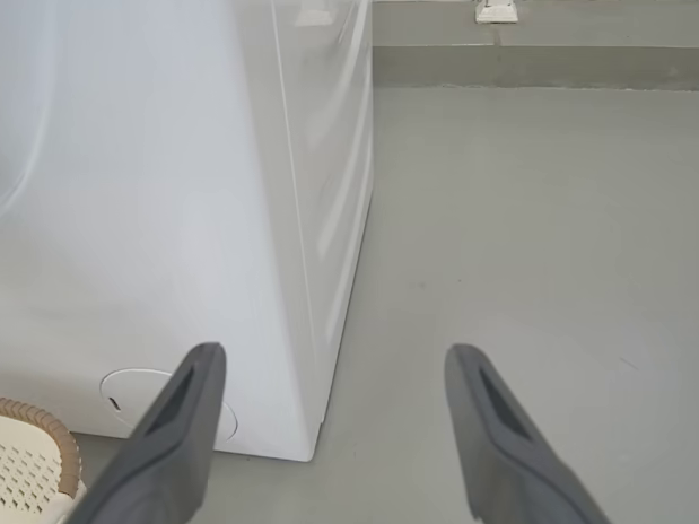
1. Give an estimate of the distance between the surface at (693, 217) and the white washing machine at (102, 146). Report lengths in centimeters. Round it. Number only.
72
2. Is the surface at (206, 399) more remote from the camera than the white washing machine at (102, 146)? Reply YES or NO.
NO.
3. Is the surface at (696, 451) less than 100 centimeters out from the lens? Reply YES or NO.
YES.
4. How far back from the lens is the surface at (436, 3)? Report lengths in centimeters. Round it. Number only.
115
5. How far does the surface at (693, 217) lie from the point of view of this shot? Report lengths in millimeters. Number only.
723
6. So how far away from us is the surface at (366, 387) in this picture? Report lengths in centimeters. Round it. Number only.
53
